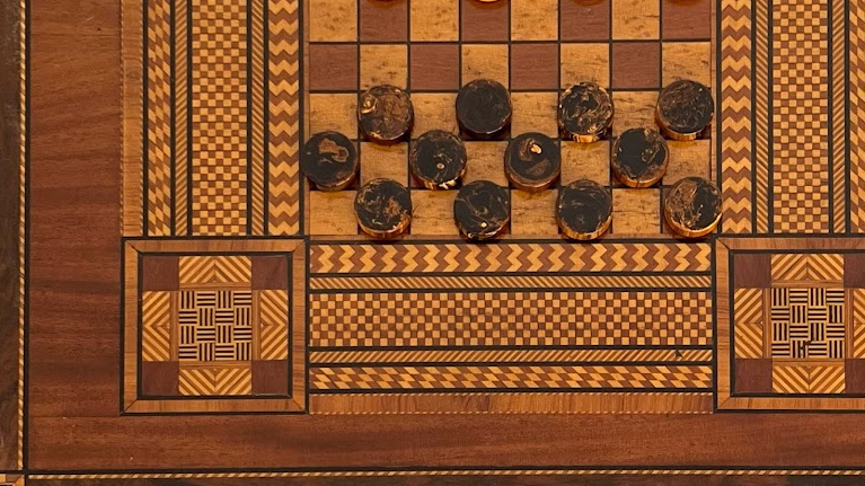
1. depth of point (864, 155)
around 91.2 centimetres
2. Please tell me the depth of point (34, 200) as seen from the camera.
around 90.9 centimetres
3. What is the distance between the checkerboard playing surface at (503, 42) and the wooden table top at (201, 55), measured point to point?
around 17.0 centimetres
4. Tell me how far it is between point (34, 200) and point (864, 155).
around 46.5 centimetres
5. Q: distance between point (702, 214) and point (144, 325)?
around 31.6 centimetres
6. how far away is the checkerboard playing surface from the camera in this shot
around 92.0 centimetres
7. Estimate the camera's range to the wooden table top at (201, 55).
around 91.3 centimetres
